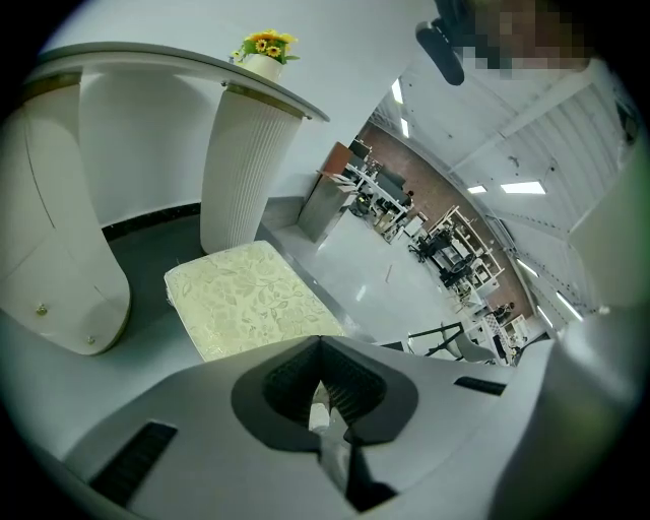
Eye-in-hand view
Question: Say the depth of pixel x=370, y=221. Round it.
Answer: Pixel x=370, y=221 sits about 3.5 m away.

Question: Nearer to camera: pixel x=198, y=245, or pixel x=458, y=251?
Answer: Should be pixel x=198, y=245.

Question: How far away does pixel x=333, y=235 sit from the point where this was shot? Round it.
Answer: About 2.1 m from the camera.

